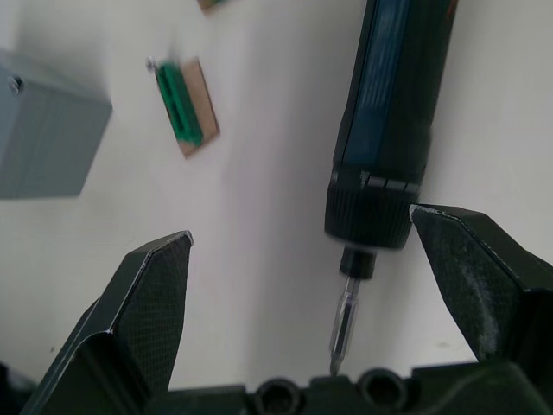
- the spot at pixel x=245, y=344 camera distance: 19.3 cm.
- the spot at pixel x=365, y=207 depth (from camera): 13.8 cm.
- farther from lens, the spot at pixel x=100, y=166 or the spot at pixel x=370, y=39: The spot at pixel x=100, y=166.
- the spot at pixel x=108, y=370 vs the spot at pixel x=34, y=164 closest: The spot at pixel x=108, y=370.
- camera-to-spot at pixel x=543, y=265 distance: 6.3 cm.
